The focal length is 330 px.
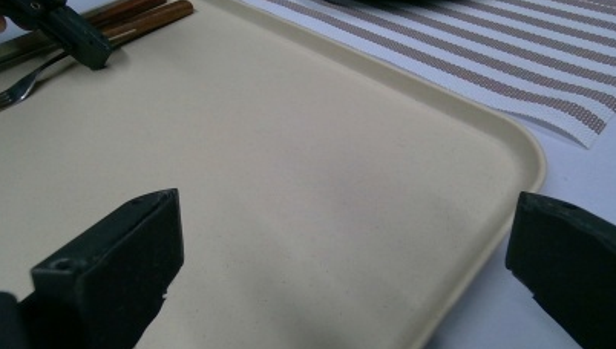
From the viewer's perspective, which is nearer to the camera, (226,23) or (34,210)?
(34,210)

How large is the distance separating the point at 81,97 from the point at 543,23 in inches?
13.64

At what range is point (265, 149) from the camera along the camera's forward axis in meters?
0.19

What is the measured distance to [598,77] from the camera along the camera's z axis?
20.3 centimetres

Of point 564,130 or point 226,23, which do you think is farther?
point 226,23

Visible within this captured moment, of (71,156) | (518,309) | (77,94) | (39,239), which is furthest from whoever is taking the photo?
(77,94)

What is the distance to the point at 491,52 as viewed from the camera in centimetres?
23.0

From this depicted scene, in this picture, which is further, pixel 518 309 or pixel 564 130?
pixel 564 130

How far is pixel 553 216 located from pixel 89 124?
25.2 cm

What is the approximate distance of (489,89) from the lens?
0.21 meters

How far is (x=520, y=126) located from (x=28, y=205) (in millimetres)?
264

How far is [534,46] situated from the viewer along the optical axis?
230mm

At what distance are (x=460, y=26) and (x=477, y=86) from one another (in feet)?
0.25

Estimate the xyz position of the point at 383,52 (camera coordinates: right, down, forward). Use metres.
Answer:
(0.055, -0.088, 0.241)

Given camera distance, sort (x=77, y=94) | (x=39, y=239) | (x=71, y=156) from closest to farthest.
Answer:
(x=39, y=239)
(x=71, y=156)
(x=77, y=94)

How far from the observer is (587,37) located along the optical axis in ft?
0.76

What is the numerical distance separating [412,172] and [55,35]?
0.870 feet

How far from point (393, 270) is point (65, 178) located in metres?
0.19

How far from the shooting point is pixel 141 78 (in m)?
0.25

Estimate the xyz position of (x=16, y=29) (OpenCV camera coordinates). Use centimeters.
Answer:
(-27.9, -13.9, 31.9)

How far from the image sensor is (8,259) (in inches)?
6.43

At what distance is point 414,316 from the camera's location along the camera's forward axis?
5.01 inches

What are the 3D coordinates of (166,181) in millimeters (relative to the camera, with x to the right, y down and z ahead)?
(-78, 4, 183)
